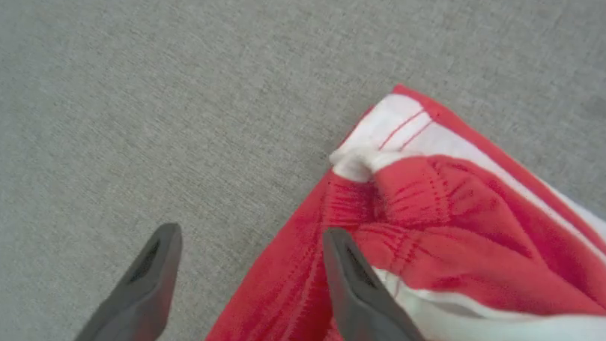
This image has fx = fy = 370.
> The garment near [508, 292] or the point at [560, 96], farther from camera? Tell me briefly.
Probably the point at [560, 96].
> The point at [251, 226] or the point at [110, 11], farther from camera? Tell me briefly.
Probably the point at [110, 11].
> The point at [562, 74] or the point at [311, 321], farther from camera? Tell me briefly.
Probably the point at [562, 74].
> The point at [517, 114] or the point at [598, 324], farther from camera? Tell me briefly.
Probably the point at [517, 114].
